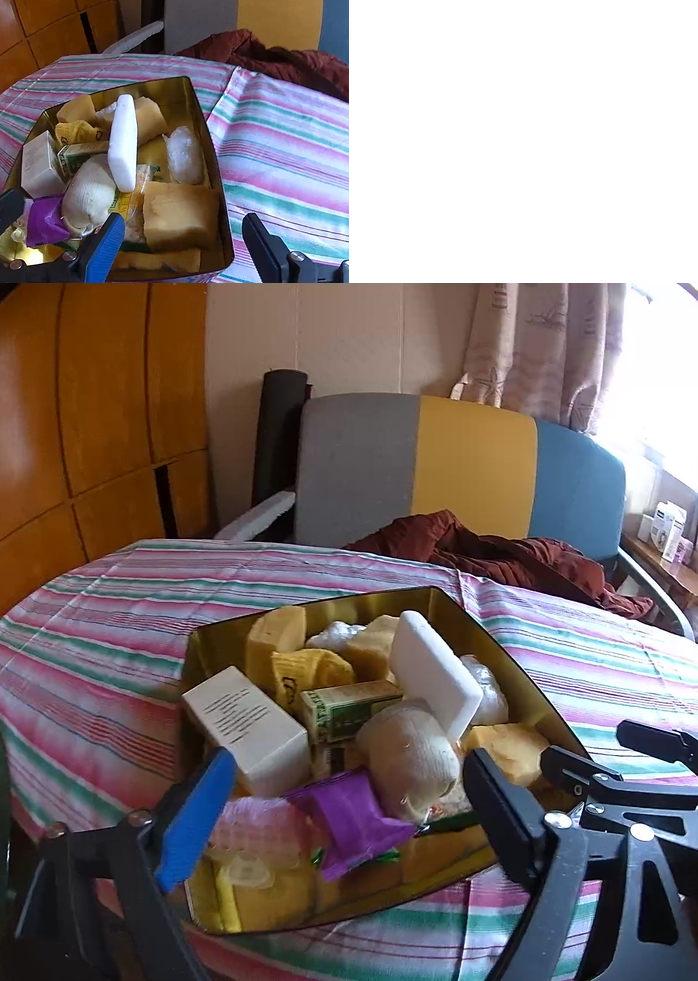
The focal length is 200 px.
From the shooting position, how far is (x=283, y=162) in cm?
23.7

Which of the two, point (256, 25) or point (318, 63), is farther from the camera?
point (256, 25)

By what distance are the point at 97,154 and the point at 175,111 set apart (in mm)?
153

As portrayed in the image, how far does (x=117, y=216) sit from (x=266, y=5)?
37.00 inches

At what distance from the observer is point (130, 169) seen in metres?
0.176

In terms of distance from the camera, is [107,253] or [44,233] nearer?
[107,253]

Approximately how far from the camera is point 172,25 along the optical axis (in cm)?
91.0

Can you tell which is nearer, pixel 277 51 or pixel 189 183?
pixel 189 183

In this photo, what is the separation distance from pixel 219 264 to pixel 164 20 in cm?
106.3

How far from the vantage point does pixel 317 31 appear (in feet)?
1.965

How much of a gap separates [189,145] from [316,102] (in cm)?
30.0

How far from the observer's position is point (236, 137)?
280mm

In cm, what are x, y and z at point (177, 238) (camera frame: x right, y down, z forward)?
(0.2, 8.0, 15.3)

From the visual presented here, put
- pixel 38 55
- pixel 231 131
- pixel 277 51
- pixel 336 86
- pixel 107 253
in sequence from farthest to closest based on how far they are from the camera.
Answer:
pixel 38 55, pixel 277 51, pixel 336 86, pixel 231 131, pixel 107 253

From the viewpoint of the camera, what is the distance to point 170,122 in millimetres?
310

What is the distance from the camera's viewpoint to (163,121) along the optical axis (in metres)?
0.279

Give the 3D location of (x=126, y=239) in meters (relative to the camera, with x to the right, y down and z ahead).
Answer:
(-0.045, 0.089, 0.166)

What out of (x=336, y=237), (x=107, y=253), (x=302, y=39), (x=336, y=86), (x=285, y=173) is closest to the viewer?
(x=107, y=253)

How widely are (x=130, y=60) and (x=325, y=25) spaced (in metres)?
0.803

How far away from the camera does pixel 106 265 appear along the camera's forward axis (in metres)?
0.079

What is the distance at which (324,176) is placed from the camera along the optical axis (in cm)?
21.4

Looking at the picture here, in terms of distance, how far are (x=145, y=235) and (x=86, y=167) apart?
0.085m

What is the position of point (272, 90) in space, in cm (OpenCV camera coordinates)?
(19.1, -10.5, 35.3)
